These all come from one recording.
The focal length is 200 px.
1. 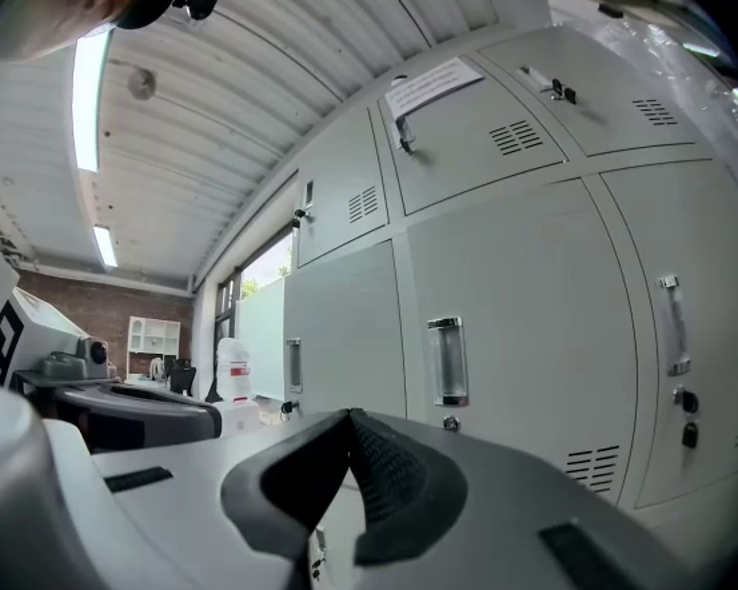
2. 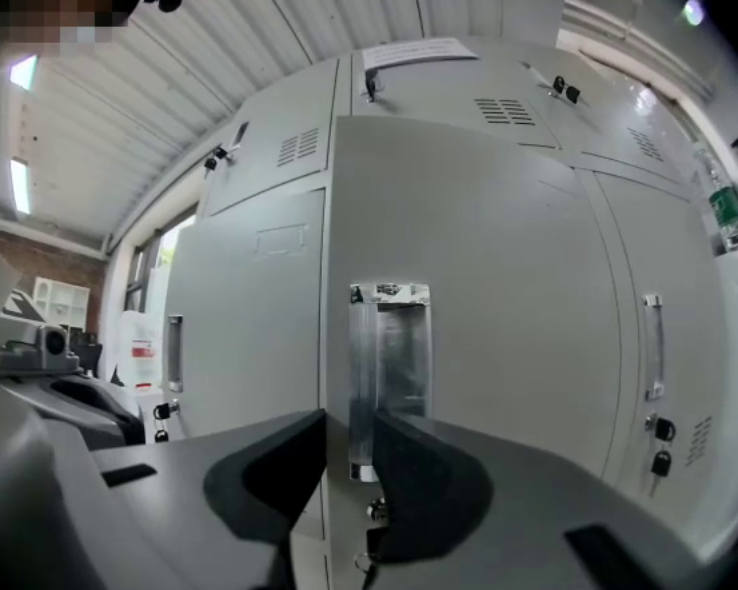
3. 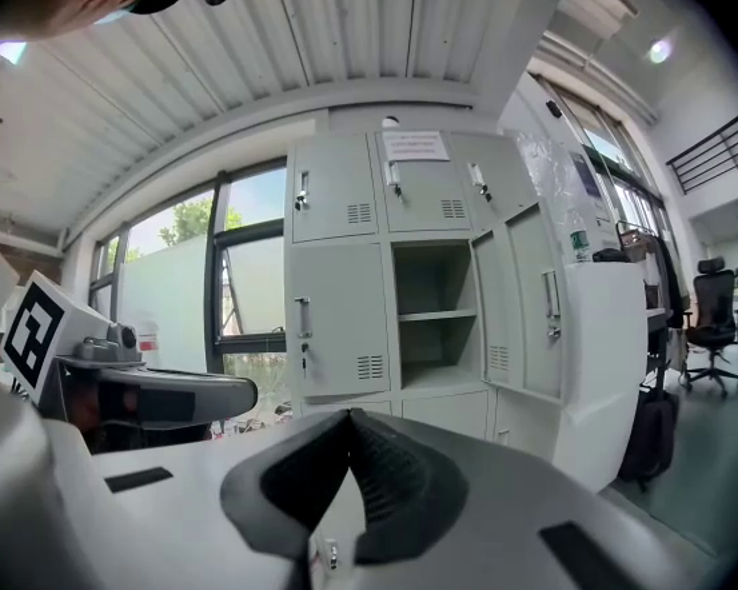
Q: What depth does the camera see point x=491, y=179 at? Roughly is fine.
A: 0.61m
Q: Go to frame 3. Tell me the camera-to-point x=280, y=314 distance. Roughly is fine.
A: 1.33m
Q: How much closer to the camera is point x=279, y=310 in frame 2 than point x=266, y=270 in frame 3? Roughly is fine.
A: 1.17m
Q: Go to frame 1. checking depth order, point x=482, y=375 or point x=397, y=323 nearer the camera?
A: point x=482, y=375
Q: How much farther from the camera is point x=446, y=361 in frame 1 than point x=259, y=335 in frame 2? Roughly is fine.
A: 0.05m
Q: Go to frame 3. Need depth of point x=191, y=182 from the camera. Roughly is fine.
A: 1.38m
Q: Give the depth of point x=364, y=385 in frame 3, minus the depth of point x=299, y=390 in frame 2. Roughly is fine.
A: 0.33m
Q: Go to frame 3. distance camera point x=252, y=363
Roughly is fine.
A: 1.26m
